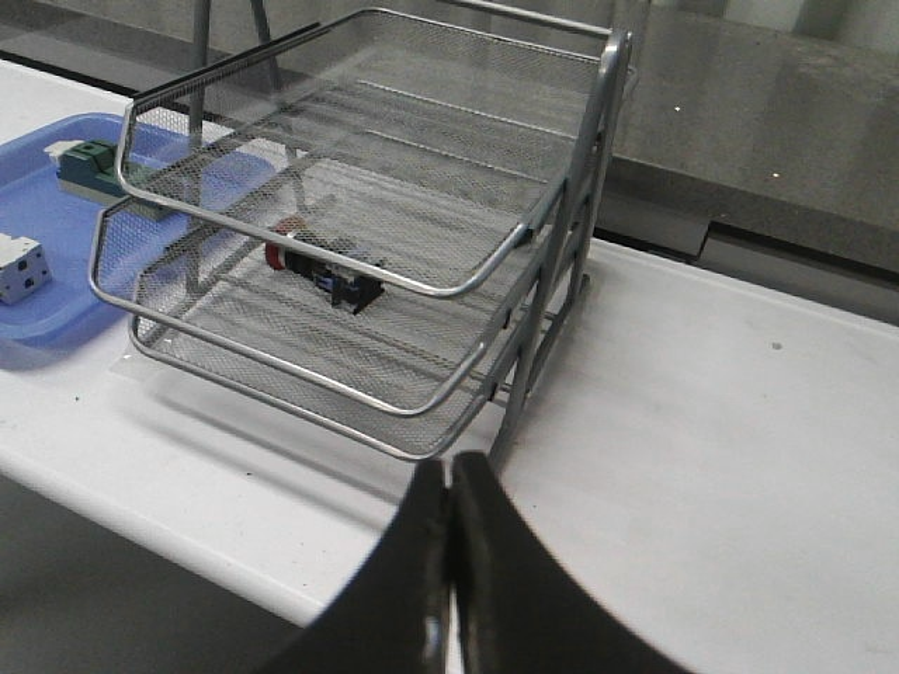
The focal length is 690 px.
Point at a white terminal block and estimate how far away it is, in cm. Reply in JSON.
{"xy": [23, 260], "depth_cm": 54.7}
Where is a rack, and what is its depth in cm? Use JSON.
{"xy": [436, 150], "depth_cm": 51.1}
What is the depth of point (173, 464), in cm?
45.2
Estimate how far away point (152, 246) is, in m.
0.489
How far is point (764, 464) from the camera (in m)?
0.499
